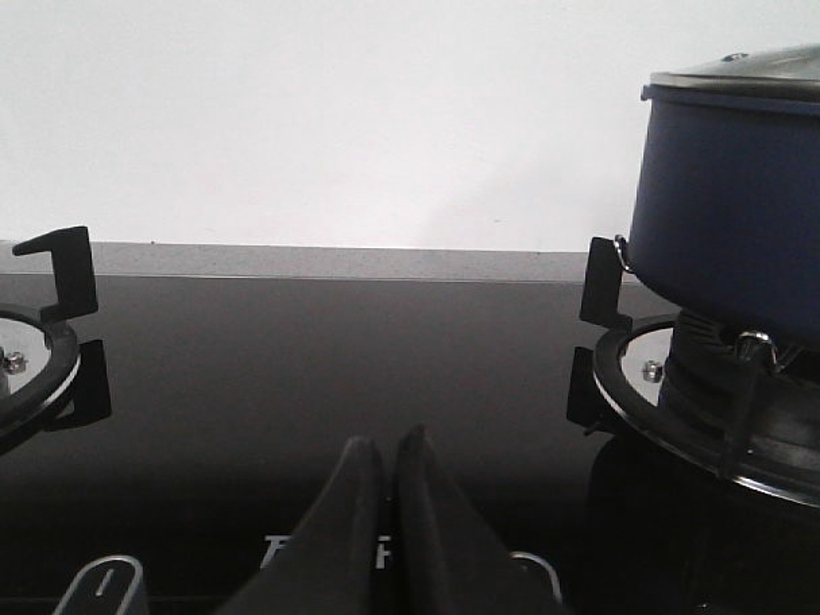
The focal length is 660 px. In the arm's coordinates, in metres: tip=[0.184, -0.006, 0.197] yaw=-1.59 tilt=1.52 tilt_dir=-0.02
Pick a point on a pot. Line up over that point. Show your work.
Pot: pixel (733, 202)
Where the gripper would land: below the picture
Offset right in the picture ≈ 0.131 m
Offset up in the picture ≈ 0.150 m
Picture right, in the arm's axes = (cos(yaw), sin(yaw)) = (cos(-1.59), sin(-1.59)) = (-0.019, -1.000)
Picture up, in the arm's axes = (-sin(yaw), cos(yaw)) = (1.000, -0.019)
Move = offset right · picture right + offset up · picture up = 0.131 · (-0.019, -1.000) + 0.150 · (1.000, -0.019) = (0.148, -0.134) m
Goal = tip + move = (0.184, -0.006) + (0.148, -0.134) = (0.332, -0.140) m
Distance to move = √(0.148² + (-0.134)²) = 0.200 m
Already lined up (within 0.02 m)? 0.200 ≥ 0.02, so no
